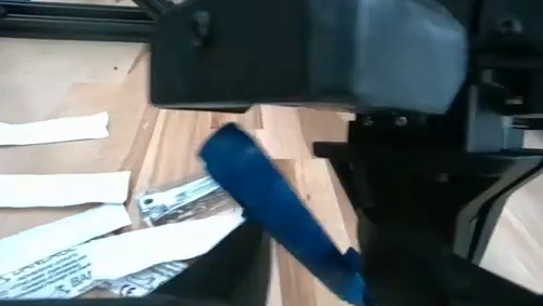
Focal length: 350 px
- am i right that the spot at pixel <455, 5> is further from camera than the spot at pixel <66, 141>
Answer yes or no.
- No
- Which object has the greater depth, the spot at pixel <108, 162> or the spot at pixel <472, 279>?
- The spot at pixel <108, 162> is deeper.
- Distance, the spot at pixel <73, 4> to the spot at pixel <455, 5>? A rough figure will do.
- Best guess: 484 mm.
